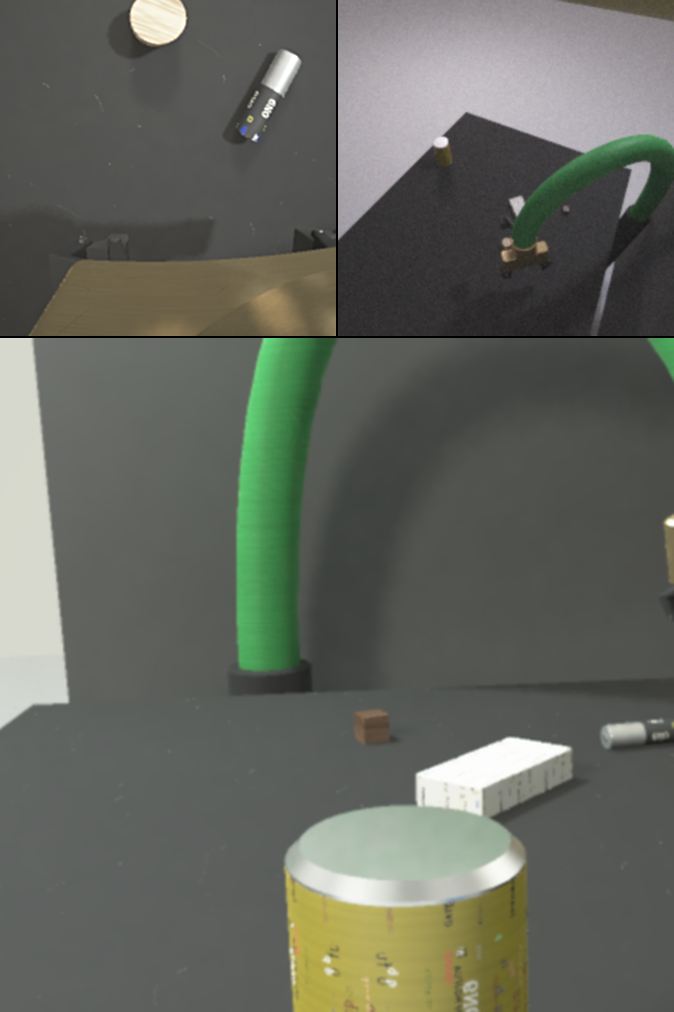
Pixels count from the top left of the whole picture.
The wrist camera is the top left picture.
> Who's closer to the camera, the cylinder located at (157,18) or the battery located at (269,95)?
The cylinder, it seems.
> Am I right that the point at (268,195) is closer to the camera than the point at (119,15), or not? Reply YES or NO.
NO
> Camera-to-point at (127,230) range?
Its depth is about 23.3 cm.
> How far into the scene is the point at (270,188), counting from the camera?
23.3 cm or so.
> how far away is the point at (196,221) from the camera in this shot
Close to 23.6 cm.
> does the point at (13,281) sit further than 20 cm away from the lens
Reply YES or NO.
YES
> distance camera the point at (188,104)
Around 20.3 cm.
